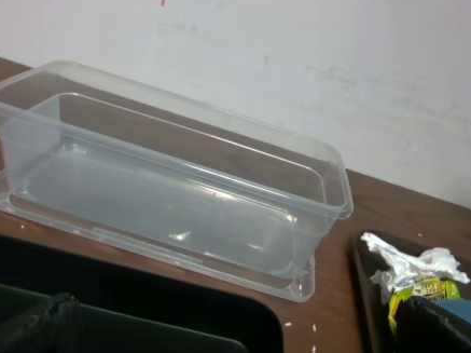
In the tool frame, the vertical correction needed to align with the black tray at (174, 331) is 140 mm down.
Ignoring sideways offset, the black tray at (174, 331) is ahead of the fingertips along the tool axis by 119 mm.
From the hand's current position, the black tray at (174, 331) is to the left.
